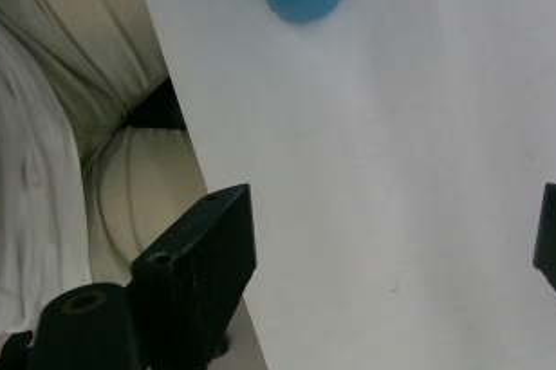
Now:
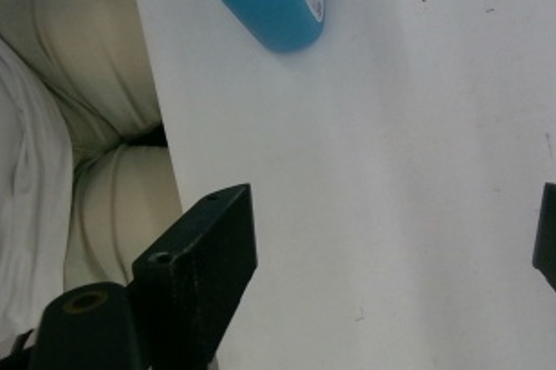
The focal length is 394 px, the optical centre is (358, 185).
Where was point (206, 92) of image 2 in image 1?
[220, 73]
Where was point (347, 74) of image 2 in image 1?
[369, 45]
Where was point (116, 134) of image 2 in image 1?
[119, 116]
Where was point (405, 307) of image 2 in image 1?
[441, 279]
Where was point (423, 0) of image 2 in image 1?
out of view
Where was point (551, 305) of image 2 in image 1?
out of view
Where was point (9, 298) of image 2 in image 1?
[40, 290]
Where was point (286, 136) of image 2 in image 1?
[309, 114]
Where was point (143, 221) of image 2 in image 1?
[160, 204]
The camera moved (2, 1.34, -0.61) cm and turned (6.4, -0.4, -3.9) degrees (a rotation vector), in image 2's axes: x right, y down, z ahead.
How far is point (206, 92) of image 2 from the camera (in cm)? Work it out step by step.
Match in image 1: (220, 73)
Lens distortion: small
Without the rotation = (220, 73) rotated by (-6.4, 0.4, 3.9) degrees = (233, 111)
Shift in x = 233 - 206 = 27 px
Pixels from centre = 233 - 358 = -125 px
Depth = (focal length * move right - pixels from centre * move ahead) / shift = (394 * 2 - (-125) * (-0.61)) / 27 = (788 - 76.25) / 27 = 711.75 / 27 = 26.4 cm
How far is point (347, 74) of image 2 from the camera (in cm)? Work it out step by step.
Match in image 1: (369, 45)
Lens distortion: small
Without the rotation = (369, 45) rotated by (-6.4, 0.4, 3.9) degrees = (379, 94)
Shift in x = 379 - 347 = 32 px
Pixels from centre = 379 - 358 = 21 px
Depth = (focal length * move right - pixels from centre * move ahead) / shift = (394 * 2 - 21 * (-0.61)) / 32 = (788 - (-12.81)) / 32 = 800.81 / 32 = 25.0 cm
